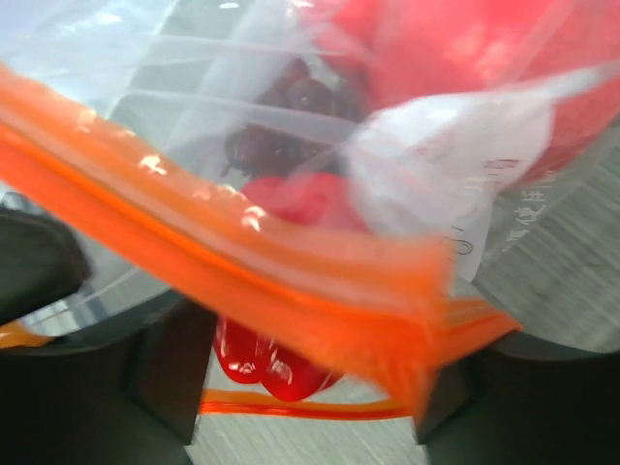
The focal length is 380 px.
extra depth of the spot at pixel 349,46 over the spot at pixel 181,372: 124 millimetres.
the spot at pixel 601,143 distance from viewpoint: 176 millimetres.
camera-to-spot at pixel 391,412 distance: 210 millimetres.
